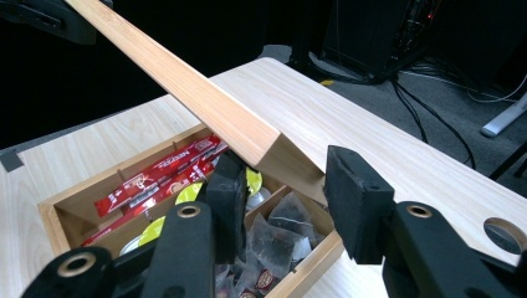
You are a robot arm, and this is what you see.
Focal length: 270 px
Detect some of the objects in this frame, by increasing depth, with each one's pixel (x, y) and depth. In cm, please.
1. yellow coffee capsule: [152, 231], 25.0 cm
2. clear tea bag packet: [274, 246], 25.5 cm
3. clear tea bag packet: [291, 214], 27.3 cm
4. yellow coffee capsule: [188, 194], 28.4 cm
5. wooden box: [70, 216], 29.0 cm
6. red snack packet: [159, 171], 29.9 cm
7. yellow coffee capsule: [254, 179], 30.4 cm
8. red snack packet: [200, 169], 30.7 cm

